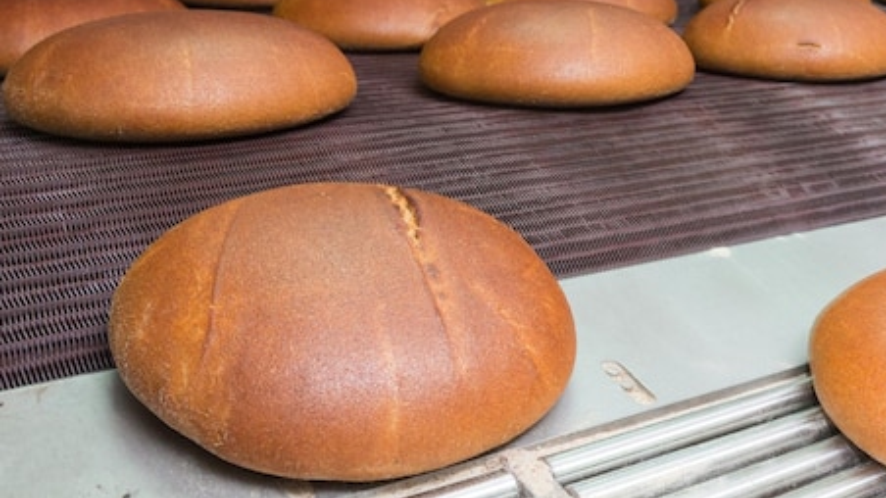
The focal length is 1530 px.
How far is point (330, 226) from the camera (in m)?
0.768
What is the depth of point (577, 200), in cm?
98.4
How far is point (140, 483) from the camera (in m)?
0.701
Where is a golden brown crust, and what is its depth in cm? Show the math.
Position in the image: (342, 330)
Edges: (110, 326), (573, 338)
Span in the image = √((573 − 110)² + (338 − 326)²) = 463 px
True span ≈ 22.0 cm
Depth = focal length × true span ÷ span in the image = 1530 × 22.0 ÷ 463 = 72.7 cm
